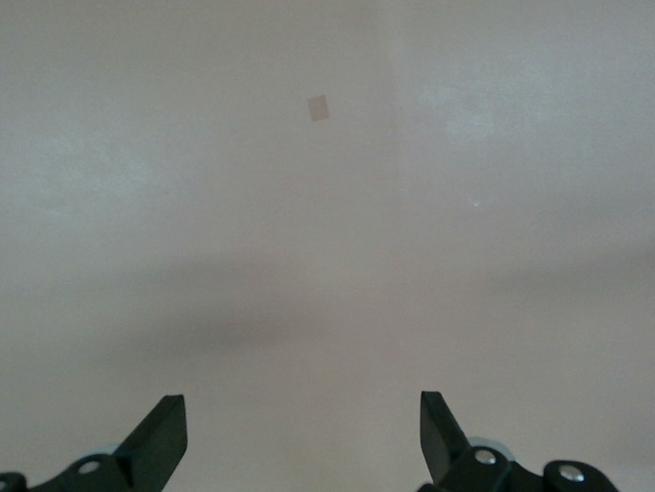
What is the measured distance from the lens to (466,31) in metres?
0.487

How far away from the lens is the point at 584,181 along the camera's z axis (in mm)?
520

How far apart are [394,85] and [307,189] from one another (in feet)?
0.563

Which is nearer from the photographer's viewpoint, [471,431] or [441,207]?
[441,207]

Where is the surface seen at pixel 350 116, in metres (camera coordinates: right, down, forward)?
(0.026, -0.172, 0.510)

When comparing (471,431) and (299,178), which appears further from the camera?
(471,431)

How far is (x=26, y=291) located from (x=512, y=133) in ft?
2.312

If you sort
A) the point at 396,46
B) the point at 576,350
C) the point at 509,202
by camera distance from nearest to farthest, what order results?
the point at 396,46
the point at 509,202
the point at 576,350

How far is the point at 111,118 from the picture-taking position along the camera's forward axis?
0.515m

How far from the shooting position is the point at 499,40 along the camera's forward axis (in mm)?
489

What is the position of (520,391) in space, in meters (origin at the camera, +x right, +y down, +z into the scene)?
(0.280, 0.207, 0.580)

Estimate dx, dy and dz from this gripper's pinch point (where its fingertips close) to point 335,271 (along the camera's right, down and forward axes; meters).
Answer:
(0.017, -0.034, 0.386)

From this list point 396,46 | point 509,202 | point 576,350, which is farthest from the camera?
point 576,350

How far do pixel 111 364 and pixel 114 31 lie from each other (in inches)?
17.95

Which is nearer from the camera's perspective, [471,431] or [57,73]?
[57,73]

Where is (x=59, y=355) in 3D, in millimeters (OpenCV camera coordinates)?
(-400, 155, 581)

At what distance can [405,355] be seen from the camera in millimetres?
574

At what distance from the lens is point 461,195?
20.75 inches

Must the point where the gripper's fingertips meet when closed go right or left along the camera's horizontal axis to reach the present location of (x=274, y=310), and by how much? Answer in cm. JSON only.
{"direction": "left", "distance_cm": 6.9}

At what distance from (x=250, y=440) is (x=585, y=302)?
0.531 m

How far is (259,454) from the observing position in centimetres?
60.9

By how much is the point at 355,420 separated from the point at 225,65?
52.9 centimetres

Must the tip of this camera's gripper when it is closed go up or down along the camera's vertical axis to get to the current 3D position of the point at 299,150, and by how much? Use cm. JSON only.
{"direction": "up", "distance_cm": 19.3}

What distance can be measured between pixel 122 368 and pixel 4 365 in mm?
175

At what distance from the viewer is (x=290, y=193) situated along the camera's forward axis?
0.531 m

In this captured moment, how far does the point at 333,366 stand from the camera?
579 mm

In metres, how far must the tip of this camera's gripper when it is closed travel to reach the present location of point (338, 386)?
0.444
